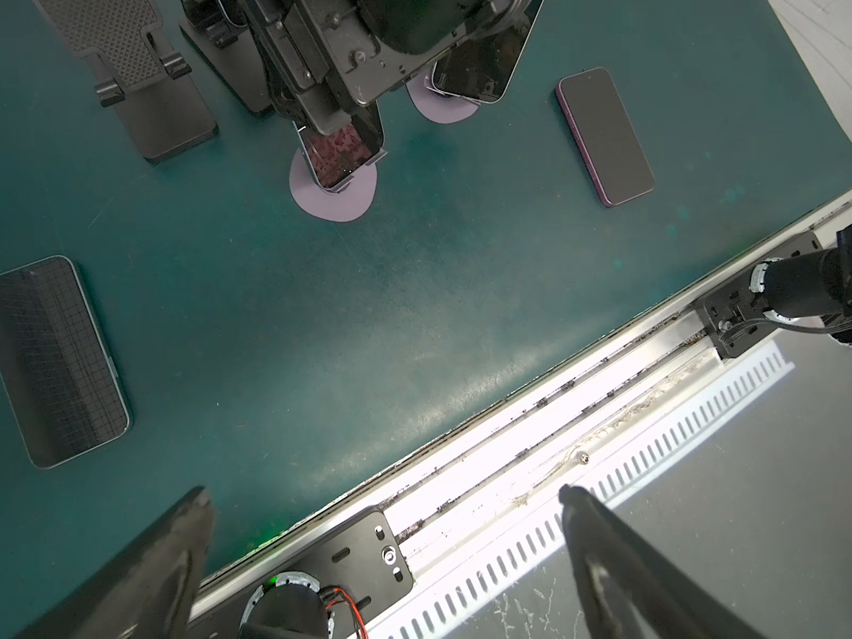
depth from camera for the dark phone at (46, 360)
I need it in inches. ~11.0 in
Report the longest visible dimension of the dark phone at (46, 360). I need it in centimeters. ~14.8 cm
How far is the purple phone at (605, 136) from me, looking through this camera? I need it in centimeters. ~40.3 cm
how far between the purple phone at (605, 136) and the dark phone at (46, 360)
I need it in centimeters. ~57.3 cm
